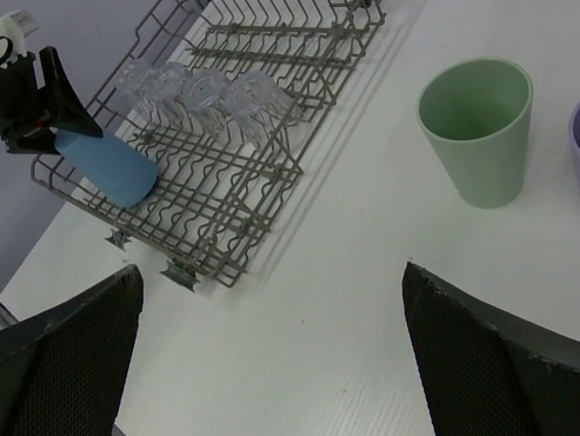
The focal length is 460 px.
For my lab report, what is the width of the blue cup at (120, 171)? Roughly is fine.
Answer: 7 cm.
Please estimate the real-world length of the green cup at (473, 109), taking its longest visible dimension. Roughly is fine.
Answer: 13 cm.
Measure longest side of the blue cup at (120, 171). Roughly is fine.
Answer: 12 cm.
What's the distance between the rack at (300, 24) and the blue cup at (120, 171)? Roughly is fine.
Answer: 36 cm.
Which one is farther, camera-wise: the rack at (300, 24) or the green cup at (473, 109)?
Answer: The rack.
